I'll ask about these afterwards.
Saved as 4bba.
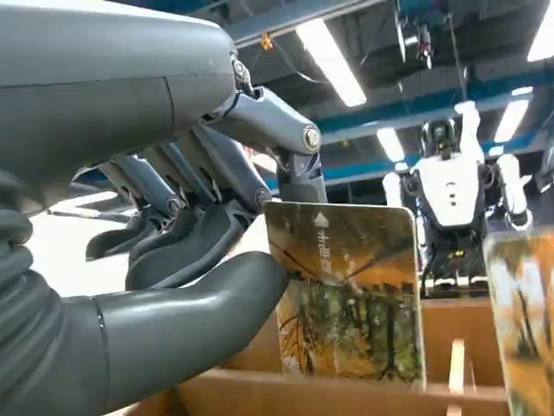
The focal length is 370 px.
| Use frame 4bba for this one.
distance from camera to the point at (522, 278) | 7 centimetres |
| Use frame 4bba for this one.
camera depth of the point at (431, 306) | 11 centimetres |
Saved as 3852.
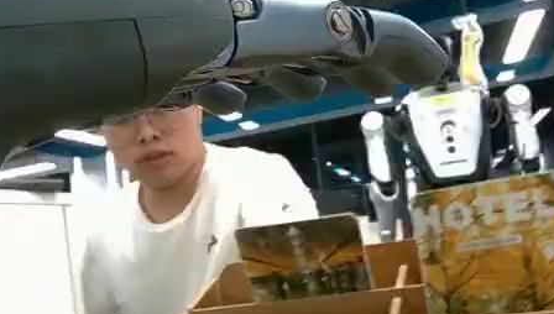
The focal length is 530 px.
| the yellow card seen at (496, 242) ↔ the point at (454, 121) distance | 161 centimetres |
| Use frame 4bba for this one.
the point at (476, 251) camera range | 149 centimetres |
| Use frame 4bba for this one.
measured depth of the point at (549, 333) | 7 centimetres |
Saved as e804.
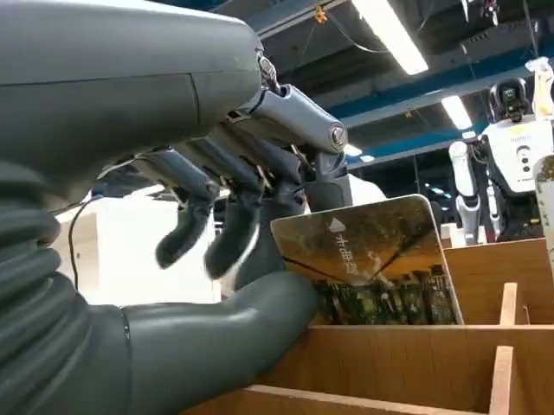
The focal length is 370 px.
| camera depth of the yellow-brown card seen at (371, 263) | 9 centimetres |
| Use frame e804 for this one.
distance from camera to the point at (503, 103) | 152 centimetres |
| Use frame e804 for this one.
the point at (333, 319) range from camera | 10 centimetres |
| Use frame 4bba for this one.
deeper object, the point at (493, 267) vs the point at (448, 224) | The point at (448, 224) |
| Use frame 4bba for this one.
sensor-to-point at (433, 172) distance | 157 centimetres |
